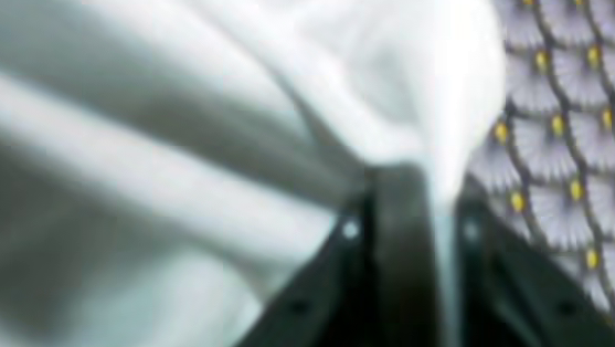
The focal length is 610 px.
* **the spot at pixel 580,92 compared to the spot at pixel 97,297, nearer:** The spot at pixel 97,297
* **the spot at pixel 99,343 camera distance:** 0.18 metres
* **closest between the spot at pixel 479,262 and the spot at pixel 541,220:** The spot at pixel 479,262
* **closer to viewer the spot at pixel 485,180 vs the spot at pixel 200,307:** The spot at pixel 200,307
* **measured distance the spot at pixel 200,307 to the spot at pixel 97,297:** 0.03 metres
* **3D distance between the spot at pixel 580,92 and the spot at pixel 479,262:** 0.19 metres
